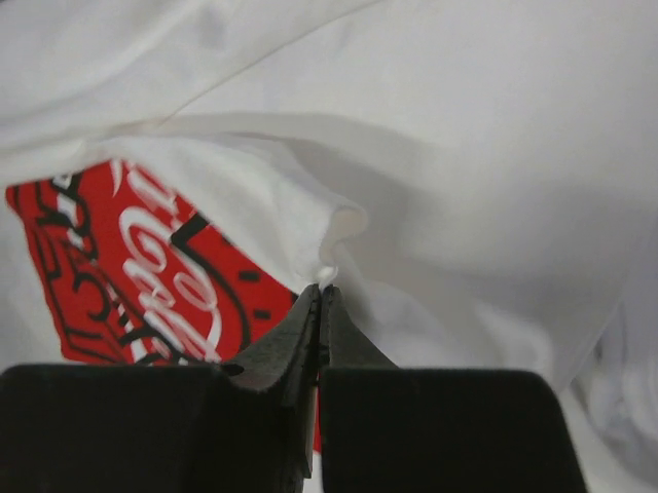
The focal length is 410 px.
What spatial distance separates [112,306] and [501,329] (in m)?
0.254

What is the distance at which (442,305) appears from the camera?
16.4 cm

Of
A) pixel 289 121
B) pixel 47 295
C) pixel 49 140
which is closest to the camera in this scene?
pixel 289 121

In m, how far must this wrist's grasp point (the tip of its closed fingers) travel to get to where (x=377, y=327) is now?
0.042

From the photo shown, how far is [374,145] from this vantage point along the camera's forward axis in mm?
160

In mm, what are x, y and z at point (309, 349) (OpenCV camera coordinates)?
(-6, 24, 90)

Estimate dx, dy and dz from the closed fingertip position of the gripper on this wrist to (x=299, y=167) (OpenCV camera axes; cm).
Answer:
(-1.1, -5.1, 2.4)

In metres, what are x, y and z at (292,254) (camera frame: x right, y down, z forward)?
(-0.019, 0.004, 0.171)

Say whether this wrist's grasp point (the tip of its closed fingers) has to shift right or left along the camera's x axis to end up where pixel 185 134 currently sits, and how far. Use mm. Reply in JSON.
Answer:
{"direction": "left", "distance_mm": 70}

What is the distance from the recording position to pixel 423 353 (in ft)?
0.575

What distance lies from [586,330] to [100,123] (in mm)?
259

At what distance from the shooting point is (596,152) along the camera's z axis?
12.7cm

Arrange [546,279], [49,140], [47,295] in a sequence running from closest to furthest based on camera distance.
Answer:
[546,279] → [49,140] → [47,295]

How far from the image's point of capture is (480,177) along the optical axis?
144 mm

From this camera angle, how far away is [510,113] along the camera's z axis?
135 millimetres

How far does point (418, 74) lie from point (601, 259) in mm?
89

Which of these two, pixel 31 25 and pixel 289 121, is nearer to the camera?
pixel 289 121

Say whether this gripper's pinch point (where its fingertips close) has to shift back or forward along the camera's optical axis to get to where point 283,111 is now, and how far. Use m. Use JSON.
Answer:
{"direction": "forward", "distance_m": 0.025}

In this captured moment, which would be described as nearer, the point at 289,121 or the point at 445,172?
the point at 445,172

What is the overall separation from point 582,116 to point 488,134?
0.028 meters

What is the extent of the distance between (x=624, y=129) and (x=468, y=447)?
0.131 meters

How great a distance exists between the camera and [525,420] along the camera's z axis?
0.102 feet

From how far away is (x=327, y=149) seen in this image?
0.169 m

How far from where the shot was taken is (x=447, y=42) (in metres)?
0.137

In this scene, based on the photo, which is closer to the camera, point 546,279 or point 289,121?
point 546,279

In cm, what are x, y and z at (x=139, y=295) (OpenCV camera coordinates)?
(-12.9, 3.3, 26.3)

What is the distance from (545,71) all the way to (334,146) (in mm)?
80
